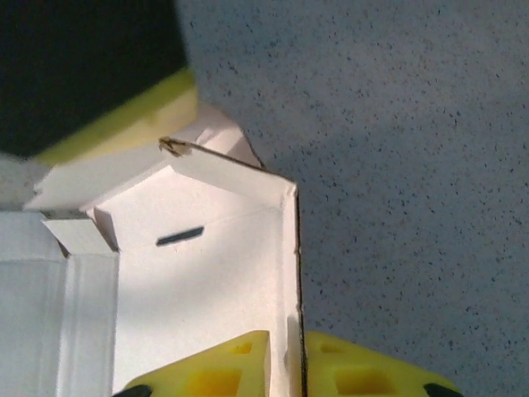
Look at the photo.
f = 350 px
Please report the distance between the fingertips and the box @ <178, 264>. I need it in inches. Reply in plain English. 2.8 inches away.
